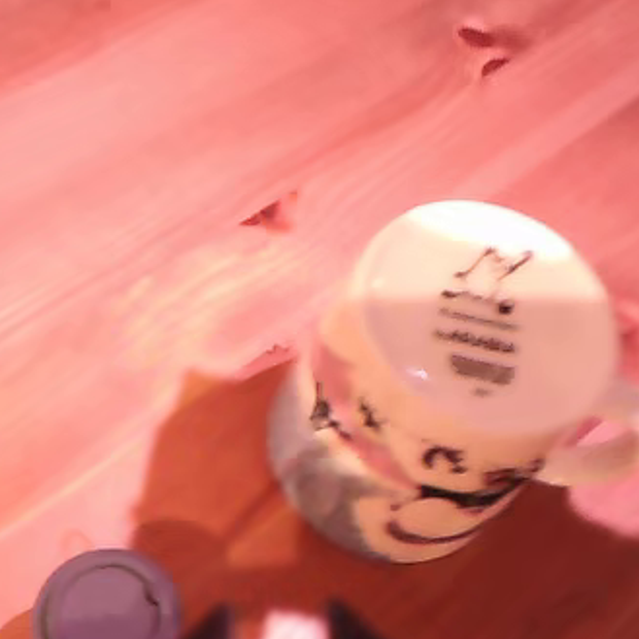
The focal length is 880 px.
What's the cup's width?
The cup has a width of 10.9 cm.
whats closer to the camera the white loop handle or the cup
Comparing how far the white loop handle and the cup are from the camera, the nearer is the cup.
